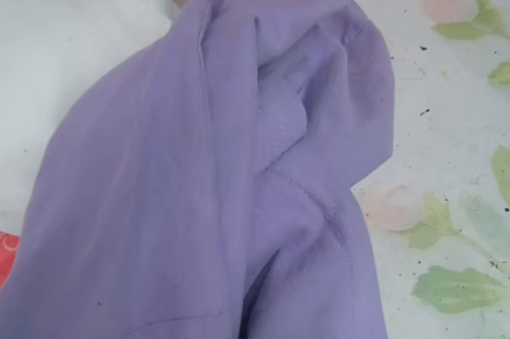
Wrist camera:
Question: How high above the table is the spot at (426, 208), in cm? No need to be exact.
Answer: 0 cm

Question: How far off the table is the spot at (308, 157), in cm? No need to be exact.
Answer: 8 cm

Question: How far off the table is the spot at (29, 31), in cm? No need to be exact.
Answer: 14 cm

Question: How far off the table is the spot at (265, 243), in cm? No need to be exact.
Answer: 7 cm

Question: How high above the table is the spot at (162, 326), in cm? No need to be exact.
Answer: 9 cm

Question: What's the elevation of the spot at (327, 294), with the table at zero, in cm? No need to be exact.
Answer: 7 cm

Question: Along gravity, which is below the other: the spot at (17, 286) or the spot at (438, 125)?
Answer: the spot at (438, 125)

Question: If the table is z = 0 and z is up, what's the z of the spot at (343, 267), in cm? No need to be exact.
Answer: 7 cm

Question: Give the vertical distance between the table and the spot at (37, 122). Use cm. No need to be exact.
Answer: 12 cm

